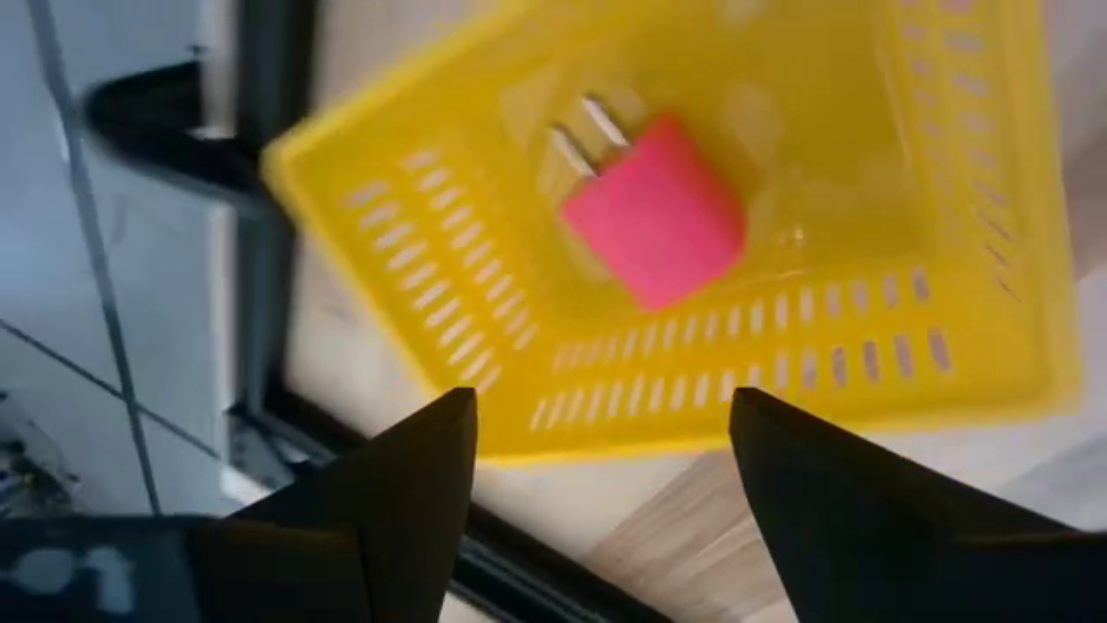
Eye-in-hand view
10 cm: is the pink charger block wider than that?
nope
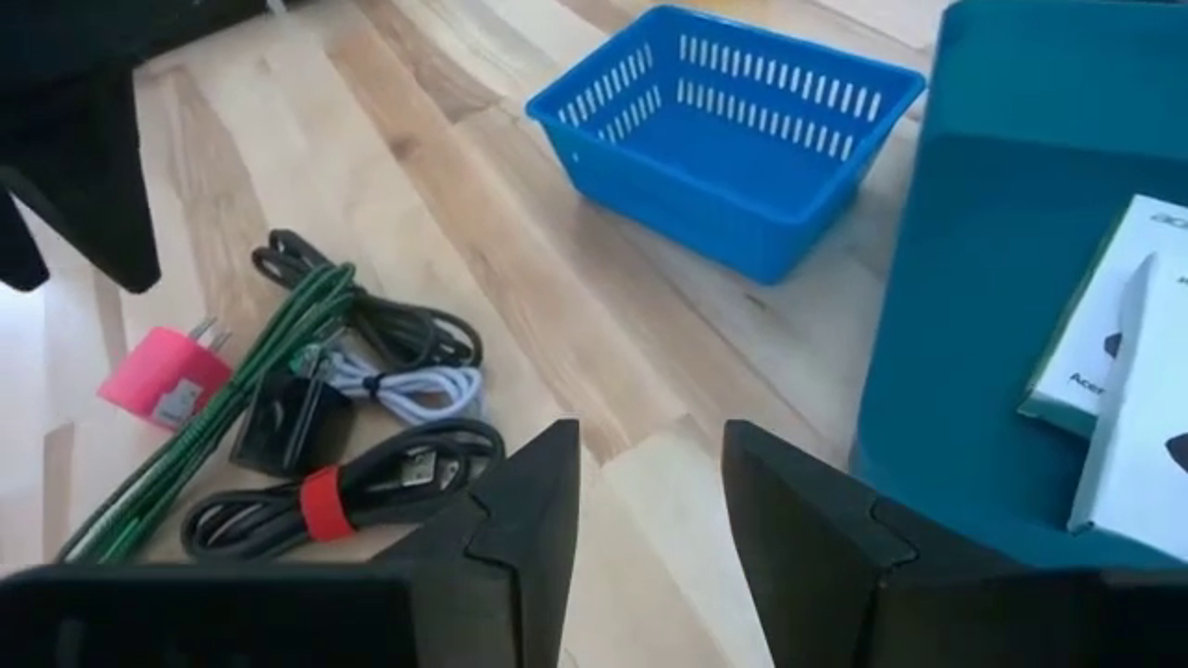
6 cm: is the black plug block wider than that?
nope
